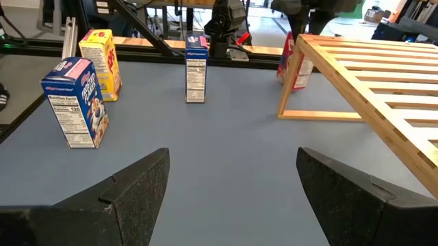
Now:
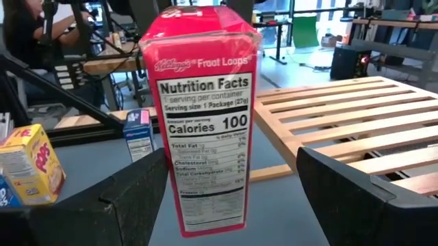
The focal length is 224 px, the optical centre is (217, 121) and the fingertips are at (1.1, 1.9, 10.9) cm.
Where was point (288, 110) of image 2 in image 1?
[343, 55]
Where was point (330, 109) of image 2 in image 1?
[383, 60]
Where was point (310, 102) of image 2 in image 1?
[364, 52]
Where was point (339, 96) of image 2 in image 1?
[393, 52]
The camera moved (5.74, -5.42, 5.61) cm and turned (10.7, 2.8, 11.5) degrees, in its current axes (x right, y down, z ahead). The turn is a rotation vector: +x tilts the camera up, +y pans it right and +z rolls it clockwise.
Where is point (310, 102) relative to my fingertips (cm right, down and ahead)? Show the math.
In image 1: (364, 52)
Lens distortion: small, but there's too little parallax to triangulate reliably
Depth by eye ~ 29.8 cm
Right of the camera = (x - centre x) * depth / focal length = (310 - 217) * 29.8 / 224 = 12.4 cm
Down from the camera = (y - centre y) * depth / focal length = (102 - 121) * 29.8 / 224 = -2.5 cm
From the fingertips = (right, down, depth) - fingertips = (12.4, -2.5, 29.8) - (1.1, 1.9, 10.9) = (11.3, -4.4, 18.9) cm
Between the fingers? no
